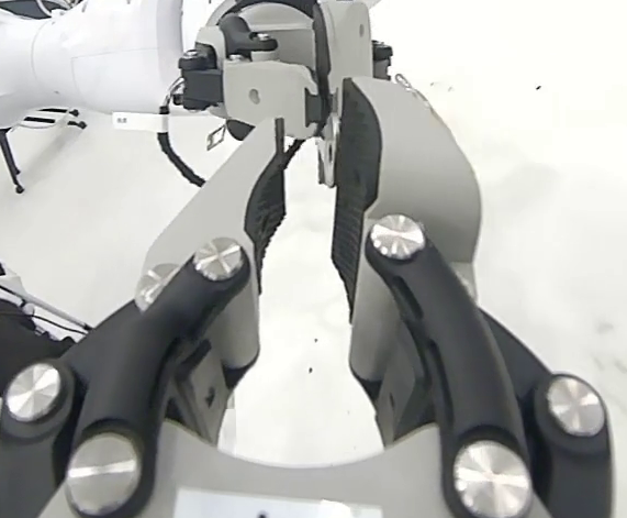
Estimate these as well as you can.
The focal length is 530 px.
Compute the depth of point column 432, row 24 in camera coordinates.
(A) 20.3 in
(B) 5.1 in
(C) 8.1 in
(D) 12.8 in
A
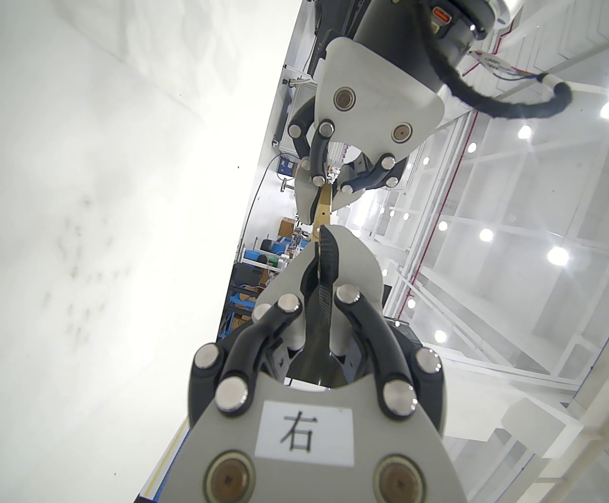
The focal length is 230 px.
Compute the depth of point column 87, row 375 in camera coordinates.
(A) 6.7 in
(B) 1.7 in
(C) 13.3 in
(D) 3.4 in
A
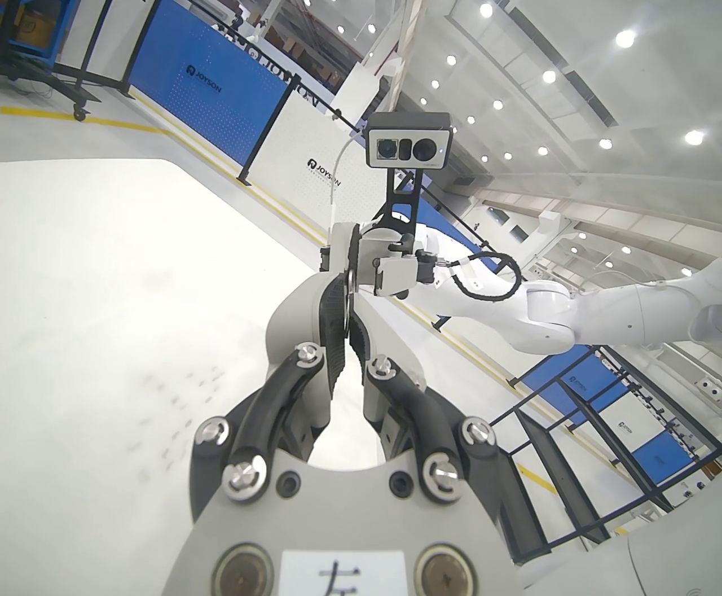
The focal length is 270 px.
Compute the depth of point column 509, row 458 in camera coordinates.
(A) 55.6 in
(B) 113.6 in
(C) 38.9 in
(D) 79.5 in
D
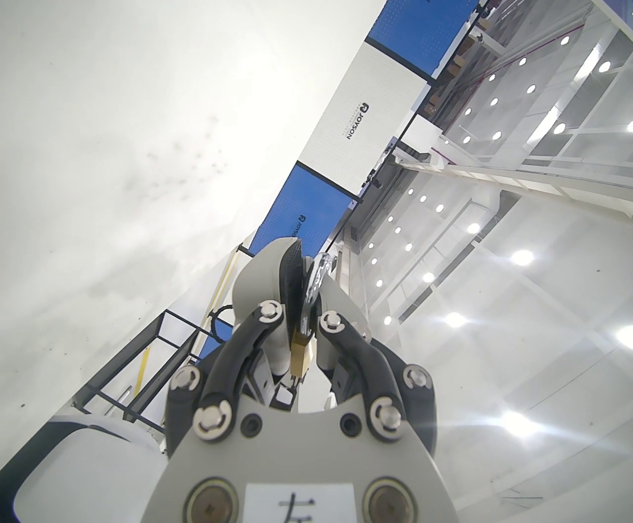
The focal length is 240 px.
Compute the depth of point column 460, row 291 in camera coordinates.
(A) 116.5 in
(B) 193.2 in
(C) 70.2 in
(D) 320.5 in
D
